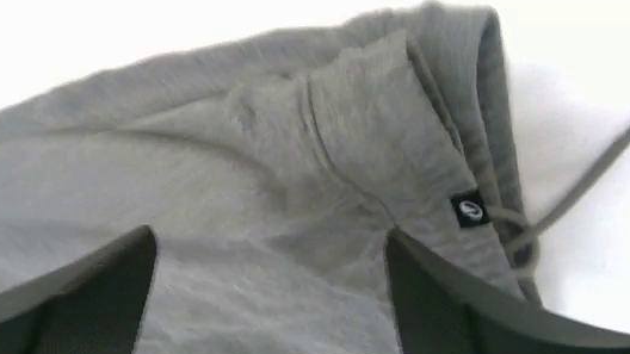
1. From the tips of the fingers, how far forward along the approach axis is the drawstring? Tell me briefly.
About 7.3 centimeters along the axis.
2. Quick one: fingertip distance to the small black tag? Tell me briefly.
About 10.6 centimeters from the small black tag.
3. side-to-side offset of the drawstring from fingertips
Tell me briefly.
Roughly 16.2 centimeters to the right for the drawstring.
